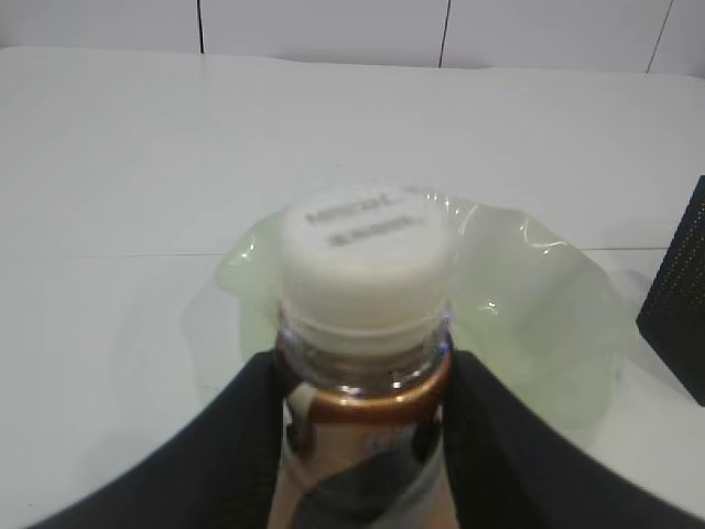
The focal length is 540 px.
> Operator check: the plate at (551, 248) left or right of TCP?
Right
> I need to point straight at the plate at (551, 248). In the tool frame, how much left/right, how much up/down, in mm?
Right by 119 millimeters and down by 50 millimeters
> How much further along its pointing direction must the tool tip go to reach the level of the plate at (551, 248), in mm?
About 215 millimeters
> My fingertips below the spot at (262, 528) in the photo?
No
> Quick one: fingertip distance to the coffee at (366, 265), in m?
About 0.047 meters
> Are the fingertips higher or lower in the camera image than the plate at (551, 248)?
Lower
